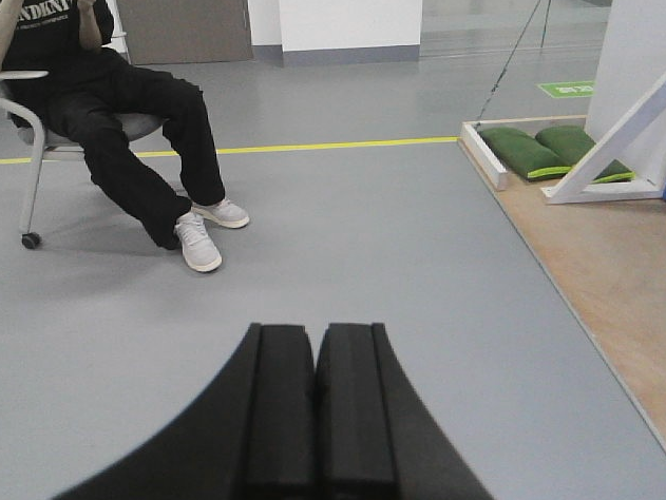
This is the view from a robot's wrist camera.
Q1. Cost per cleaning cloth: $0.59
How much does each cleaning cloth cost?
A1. Each cleaning cloth costs $0.59.

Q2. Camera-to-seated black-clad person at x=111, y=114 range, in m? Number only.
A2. 1.48

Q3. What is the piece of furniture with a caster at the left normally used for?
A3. Sitting on

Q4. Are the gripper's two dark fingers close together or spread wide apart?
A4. The two fingers are close together.

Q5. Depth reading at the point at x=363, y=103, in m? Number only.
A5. 2.93

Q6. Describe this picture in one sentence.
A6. A person in black clothes and white shoes sits on a chair on a grey floor, with green cushion-like bags by a white frame on the right and a dark gripper at the bottom.

